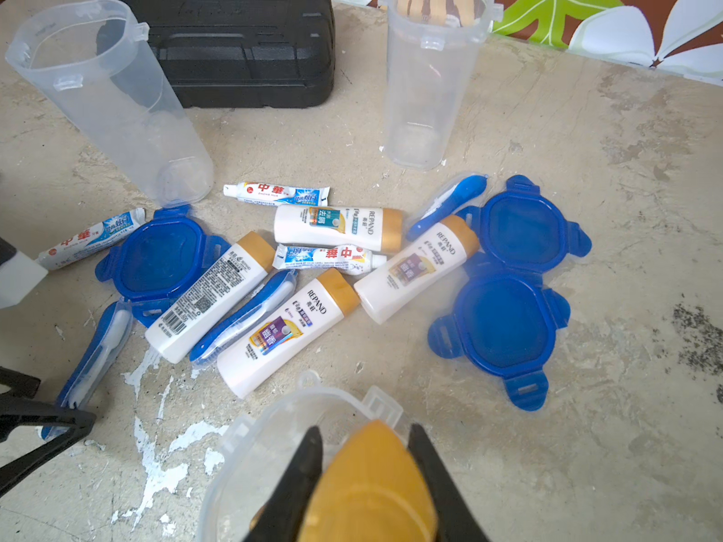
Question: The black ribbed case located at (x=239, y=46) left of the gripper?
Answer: Yes

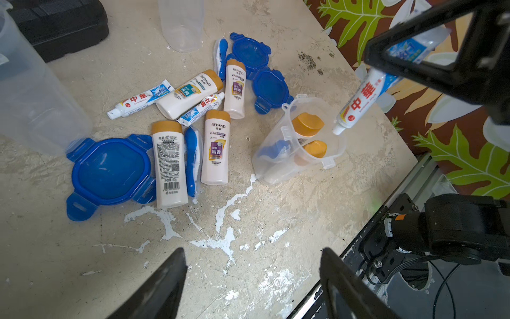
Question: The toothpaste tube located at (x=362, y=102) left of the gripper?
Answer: No

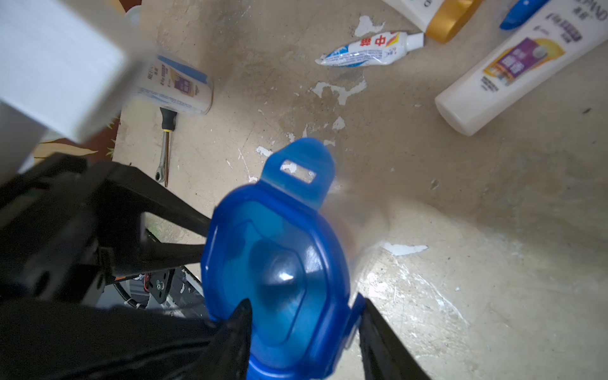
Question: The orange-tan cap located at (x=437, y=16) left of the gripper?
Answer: No

